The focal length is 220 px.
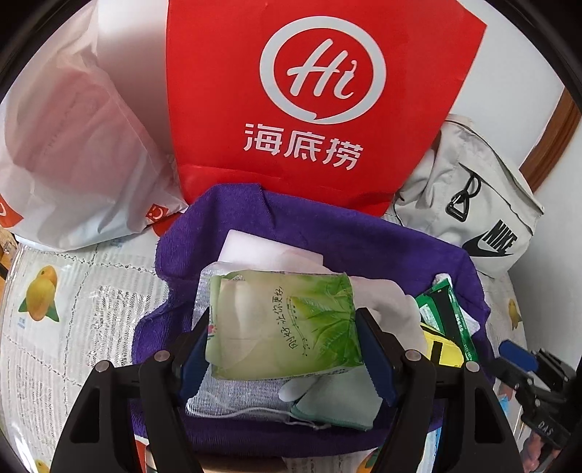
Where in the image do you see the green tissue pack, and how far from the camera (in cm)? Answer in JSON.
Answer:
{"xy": [284, 324], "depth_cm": 9.8}

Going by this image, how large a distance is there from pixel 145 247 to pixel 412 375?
0.742 feet

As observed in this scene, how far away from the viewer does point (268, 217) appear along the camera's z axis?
0.20m

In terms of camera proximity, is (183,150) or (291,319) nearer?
(291,319)

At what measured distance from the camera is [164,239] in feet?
0.50

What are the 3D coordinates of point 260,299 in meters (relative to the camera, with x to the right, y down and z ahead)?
(-0.012, 0.022, 0.103)

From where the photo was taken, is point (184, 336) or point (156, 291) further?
point (156, 291)

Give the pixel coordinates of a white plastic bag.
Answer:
(73, 146)

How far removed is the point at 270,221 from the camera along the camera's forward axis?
20.0 centimetres

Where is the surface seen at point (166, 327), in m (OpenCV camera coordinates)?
(-0.078, 0.048, 0.123)

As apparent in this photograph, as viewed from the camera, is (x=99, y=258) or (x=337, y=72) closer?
(x=337, y=72)

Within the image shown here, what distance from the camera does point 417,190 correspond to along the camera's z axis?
0.799 feet

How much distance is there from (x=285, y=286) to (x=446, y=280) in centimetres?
21.5

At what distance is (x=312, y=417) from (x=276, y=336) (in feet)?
0.30

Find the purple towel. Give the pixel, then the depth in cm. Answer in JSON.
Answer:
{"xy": [327, 233], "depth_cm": 22.4}

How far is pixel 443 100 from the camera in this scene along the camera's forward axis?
11.3 centimetres

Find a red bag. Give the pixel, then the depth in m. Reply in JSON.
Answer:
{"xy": [313, 102], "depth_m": 0.131}

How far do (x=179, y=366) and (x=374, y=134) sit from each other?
192 millimetres

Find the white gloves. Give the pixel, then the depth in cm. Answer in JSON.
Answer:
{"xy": [386, 306], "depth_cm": 14.3}

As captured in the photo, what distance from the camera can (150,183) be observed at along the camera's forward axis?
182 mm

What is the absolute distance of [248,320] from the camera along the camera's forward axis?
0.10 metres

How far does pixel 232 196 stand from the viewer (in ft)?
0.63
